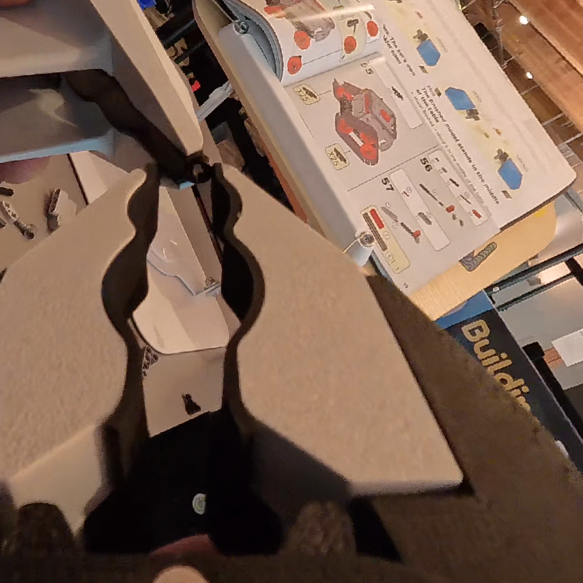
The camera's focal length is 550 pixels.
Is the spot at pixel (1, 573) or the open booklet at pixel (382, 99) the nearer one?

spot at pixel (1, 573)

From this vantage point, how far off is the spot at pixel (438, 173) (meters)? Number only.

0.479

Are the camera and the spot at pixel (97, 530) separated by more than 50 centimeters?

no

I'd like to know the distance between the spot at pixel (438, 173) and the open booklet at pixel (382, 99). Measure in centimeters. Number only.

7.7

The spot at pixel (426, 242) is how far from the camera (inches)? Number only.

17.9

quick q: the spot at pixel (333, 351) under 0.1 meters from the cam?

yes

